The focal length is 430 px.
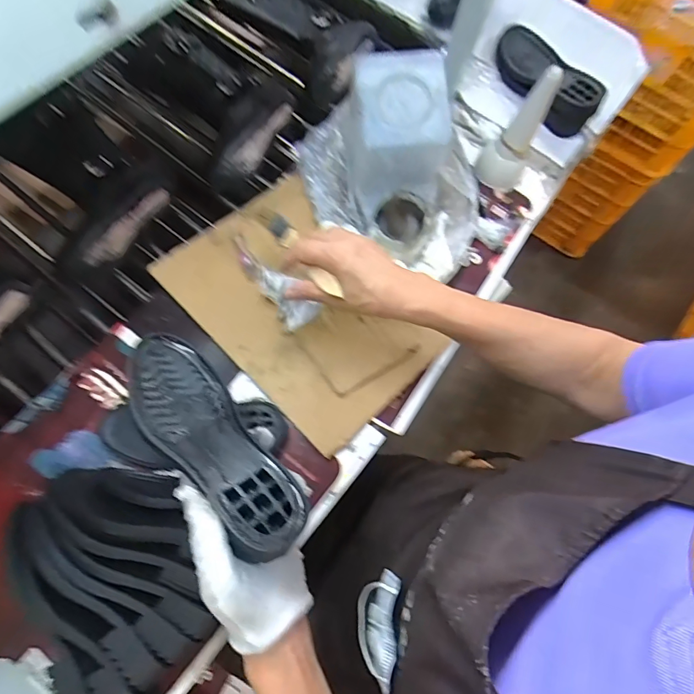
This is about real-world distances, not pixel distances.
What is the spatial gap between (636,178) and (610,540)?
136.8 cm

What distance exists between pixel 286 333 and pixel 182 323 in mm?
127

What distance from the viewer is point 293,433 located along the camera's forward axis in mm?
470

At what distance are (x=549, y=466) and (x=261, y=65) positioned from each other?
2.654 feet

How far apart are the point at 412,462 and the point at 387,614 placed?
9.90 inches

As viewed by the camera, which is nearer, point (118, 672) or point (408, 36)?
point (118, 672)

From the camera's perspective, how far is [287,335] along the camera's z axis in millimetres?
506

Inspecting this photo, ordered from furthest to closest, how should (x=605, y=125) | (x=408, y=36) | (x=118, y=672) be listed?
(x=408, y=36)
(x=605, y=125)
(x=118, y=672)

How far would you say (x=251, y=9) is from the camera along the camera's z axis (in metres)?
0.79

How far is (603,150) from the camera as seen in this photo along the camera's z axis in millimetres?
1237

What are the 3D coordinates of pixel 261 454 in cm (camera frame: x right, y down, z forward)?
(-6.3, 7.9, 30.2)

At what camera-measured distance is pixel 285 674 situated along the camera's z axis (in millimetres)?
264

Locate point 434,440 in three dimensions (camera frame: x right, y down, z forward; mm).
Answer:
(284, 316, 1408)

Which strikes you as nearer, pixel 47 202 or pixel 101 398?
pixel 101 398

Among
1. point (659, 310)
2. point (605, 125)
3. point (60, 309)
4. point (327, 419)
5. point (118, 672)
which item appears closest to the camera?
point (118, 672)

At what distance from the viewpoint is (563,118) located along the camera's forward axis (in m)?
0.68

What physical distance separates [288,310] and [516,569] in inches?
13.96

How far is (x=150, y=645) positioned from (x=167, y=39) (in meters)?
0.83

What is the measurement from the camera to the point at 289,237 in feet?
1.45

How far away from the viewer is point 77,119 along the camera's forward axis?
2.091 ft

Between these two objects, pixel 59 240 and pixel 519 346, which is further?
pixel 59 240

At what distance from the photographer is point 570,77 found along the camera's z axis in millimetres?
691

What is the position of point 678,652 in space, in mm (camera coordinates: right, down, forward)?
(130, 121, 165)
